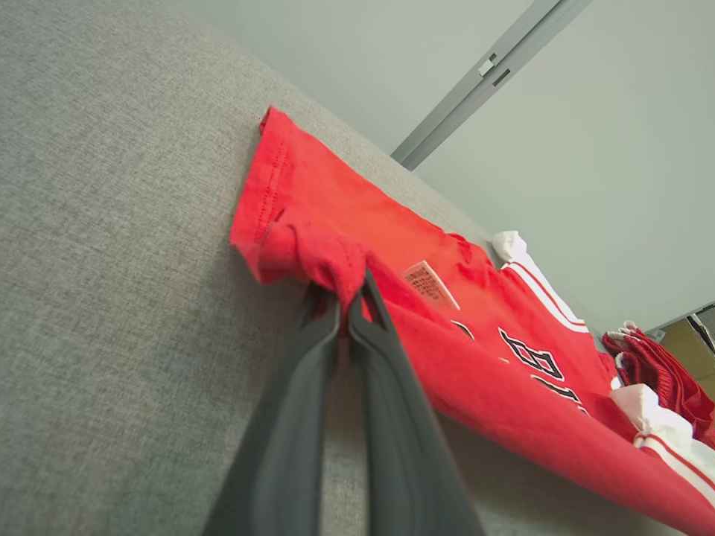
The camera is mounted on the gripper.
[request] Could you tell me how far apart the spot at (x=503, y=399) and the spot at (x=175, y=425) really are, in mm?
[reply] 120
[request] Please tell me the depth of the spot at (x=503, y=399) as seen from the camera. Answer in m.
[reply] 0.145
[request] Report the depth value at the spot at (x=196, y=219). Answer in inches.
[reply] 6.4
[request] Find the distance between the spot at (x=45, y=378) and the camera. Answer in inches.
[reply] 3.9
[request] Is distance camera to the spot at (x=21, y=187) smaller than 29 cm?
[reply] yes
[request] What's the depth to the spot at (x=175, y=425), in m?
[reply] 0.117
